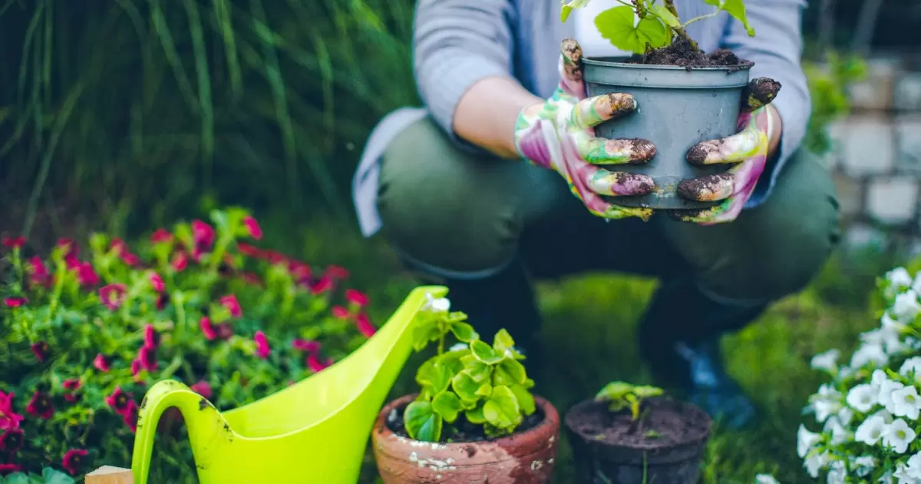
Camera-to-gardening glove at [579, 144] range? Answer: About 112 centimeters
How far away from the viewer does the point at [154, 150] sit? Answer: About 183 centimeters
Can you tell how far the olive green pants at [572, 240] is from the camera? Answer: About 143 centimeters
